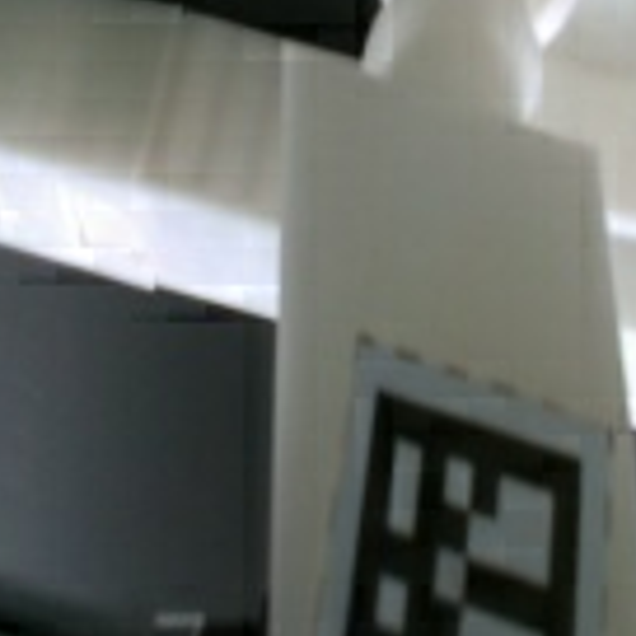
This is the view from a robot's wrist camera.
Query: What's the distance from my viewpoint to the spot at pixel (259, 175)?
Result: 6.2 inches
Query: What's the distance from my viewpoint to the spot at pixel (72, 385)?
Result: 11.1 inches
Query: What's the distance from my viewpoint to the spot at pixel (156, 86)?
Result: 6.5 inches
Query: What's the distance from my viewpoint to the spot at pixel (624, 11)?
Result: 5.1 inches
Query: What's the distance from my viewpoint to the spot at pixel (11, 488)?
Result: 13.4 inches
